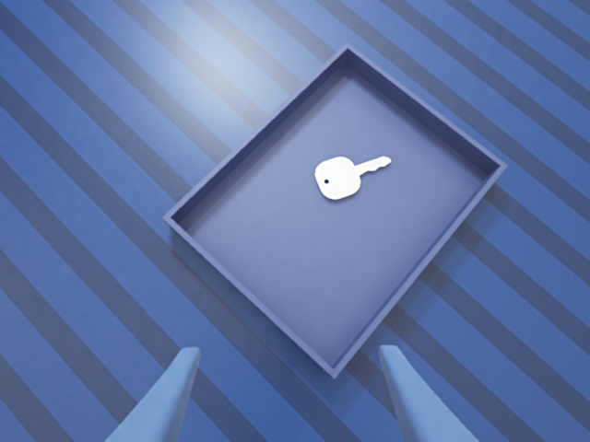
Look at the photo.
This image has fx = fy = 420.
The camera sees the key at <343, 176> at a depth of 26 cm.
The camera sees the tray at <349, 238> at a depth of 25 cm.
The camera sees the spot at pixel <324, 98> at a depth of 28 cm.
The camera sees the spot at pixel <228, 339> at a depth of 24 cm.
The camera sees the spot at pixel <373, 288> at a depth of 24 cm.
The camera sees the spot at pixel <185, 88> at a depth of 28 cm.
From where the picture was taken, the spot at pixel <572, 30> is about 31 cm away.
